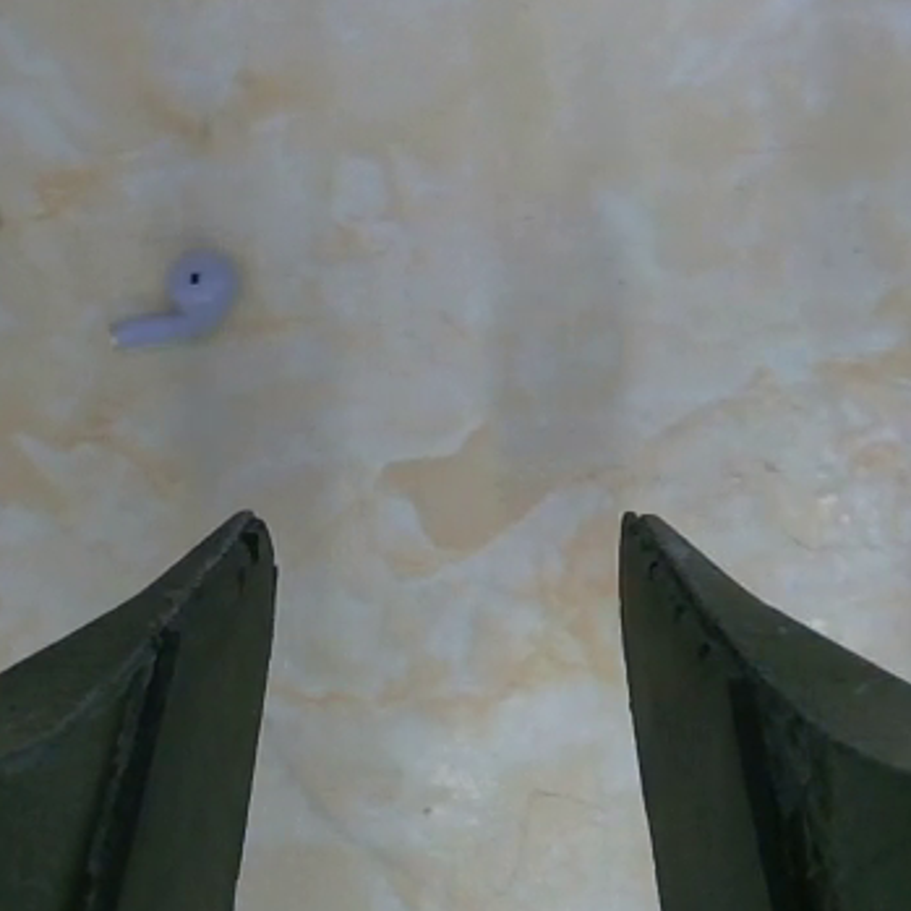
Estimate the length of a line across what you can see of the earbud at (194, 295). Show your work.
True span ≈ 2.9 cm
Edge pixels: (145, 345), (228, 262)
Span in pixels = √((228 - 145)² + (345 - 262)²) = 117 px
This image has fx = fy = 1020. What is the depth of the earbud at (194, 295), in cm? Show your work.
Depth = focal length × true span / span in pixels = 1020 × 2.9 / 117 = 25.3 cm
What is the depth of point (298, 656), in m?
0.26
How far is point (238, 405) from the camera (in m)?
0.25
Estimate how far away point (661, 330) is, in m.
0.26
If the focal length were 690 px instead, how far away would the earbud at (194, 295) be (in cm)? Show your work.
Depth = focal length × true span / span in pixels = 690 × 2.9 / 117 = 17.1 cm
